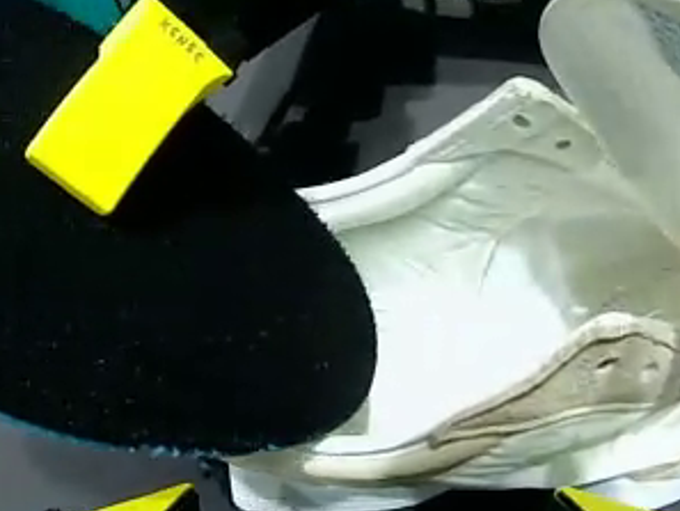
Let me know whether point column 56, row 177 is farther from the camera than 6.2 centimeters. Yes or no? yes
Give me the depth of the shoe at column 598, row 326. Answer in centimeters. The camera is 7.7 centimeters from the shoe at column 598, row 326.
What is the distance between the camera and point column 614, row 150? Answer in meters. 0.115 meters, roughly.
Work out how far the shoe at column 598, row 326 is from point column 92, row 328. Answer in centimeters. Close to 8.9 centimeters.
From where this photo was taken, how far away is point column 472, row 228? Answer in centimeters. 15.8 centimeters, roughly.
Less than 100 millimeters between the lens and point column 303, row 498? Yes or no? no
